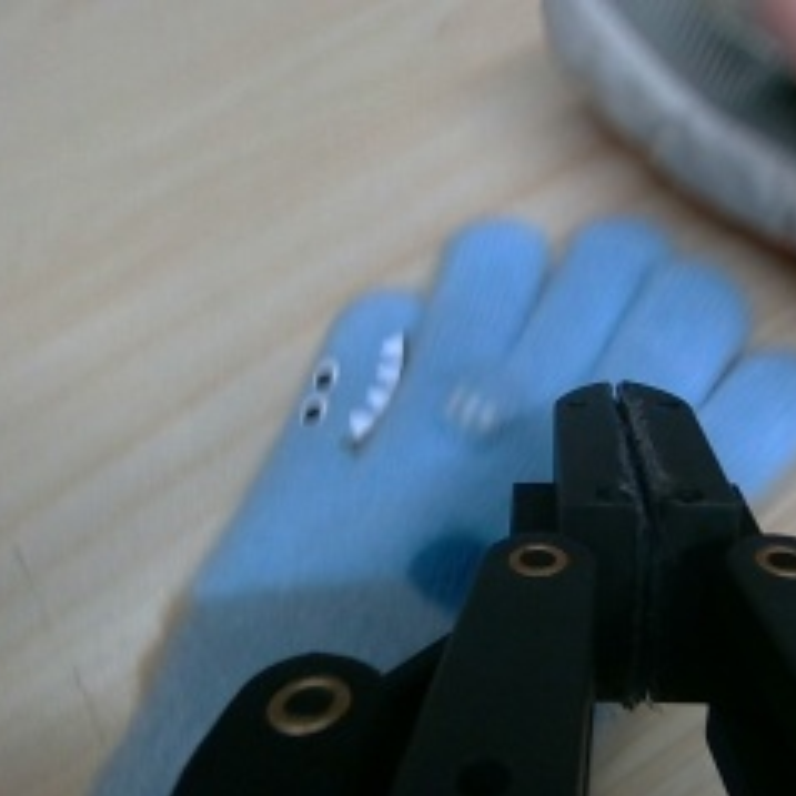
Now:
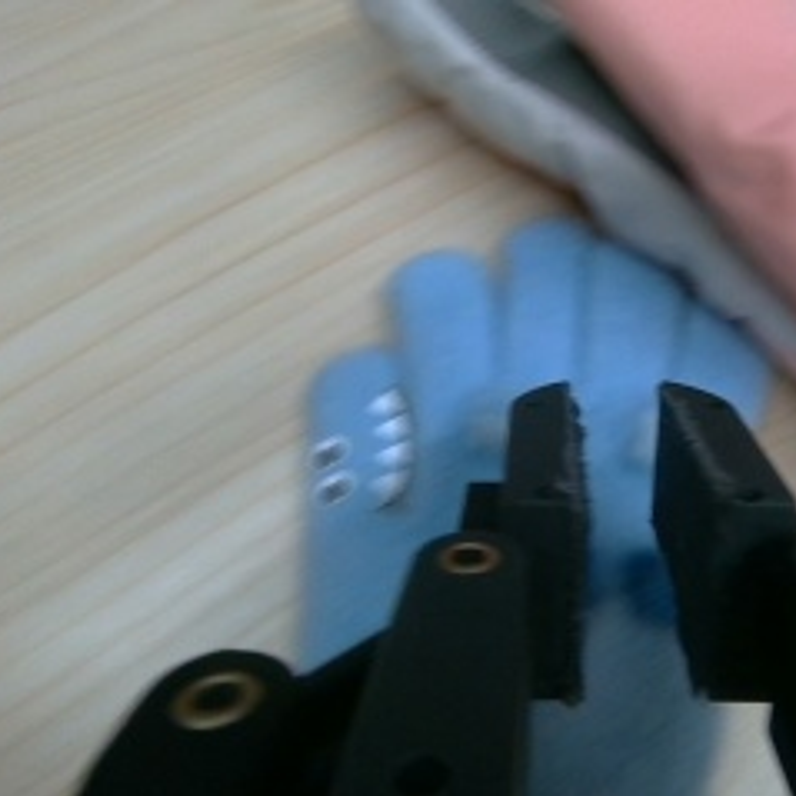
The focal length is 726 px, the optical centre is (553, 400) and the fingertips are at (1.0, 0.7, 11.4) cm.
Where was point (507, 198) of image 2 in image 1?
[702, 251]
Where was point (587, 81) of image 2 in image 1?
out of view
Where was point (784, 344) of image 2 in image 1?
out of view
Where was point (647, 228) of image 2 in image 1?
out of view
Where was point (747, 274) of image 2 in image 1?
out of view
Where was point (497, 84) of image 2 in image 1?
[712, 134]
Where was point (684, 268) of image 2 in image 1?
out of view
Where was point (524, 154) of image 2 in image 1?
[737, 211]
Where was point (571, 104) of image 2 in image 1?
out of view
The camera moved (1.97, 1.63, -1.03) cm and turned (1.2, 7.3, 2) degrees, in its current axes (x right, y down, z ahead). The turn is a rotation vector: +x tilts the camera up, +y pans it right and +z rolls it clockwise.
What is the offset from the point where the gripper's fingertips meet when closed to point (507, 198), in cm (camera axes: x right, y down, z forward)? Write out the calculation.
Match in image 1: (702, 251)
Lens distortion: small
With the camera's turn undone = (702, 251) rotated by (-1.2, -7.3, -2) degrees = (602, 266)
Disparity in x = 602 - 507 = 95 px
Pixels from centre = 602 - 553 = 49 px
Depth = (focal length * move right - pixels from centre * move ahead) / disparity = (726 * 1.97 - 49 * (-1.03)) / 95 = (1430.22 - (-50.47)) / 95 = 1480.69 / 95 = 15.6 cm
Right of the camera = (x - centre x) * depth / focal length = (507 - 553) * 15.6 / 726 = -1.0 cm
Down from the camera = (y - centre y) * depth / focal length = (198 - 400) * 15.6 / 726 = -4.3 cm
Offset = (right, down, depth) - fingertips = (-1.0, -4.3, 15.6) - (1.0, 0.7, 11.4) = (-2.0, -5.0, 4.2) cm
Is that point where the fingertips would close? no
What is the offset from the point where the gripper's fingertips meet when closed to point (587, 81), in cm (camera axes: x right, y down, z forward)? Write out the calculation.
Match in image 1: out of view, so can't triangulate
Depth by eye ~ 13.1 cm
Right of the camera = (x - centre x) * depth / focal length = (587 - 553) * 13.1 / 726 = 0.6 cm
Down from the camera = (y - centre y) * depth / focal length = (81 - 400) * 13.1 / 726 = -5.8 cm
Offset = (right, down, depth) - fingertips = (0.6, -5.8, 13.1) - (1.0, 0.7, 11.4) = (-0.4, -6.5, 1.7) cm
Is that point where the fingertips would close? no
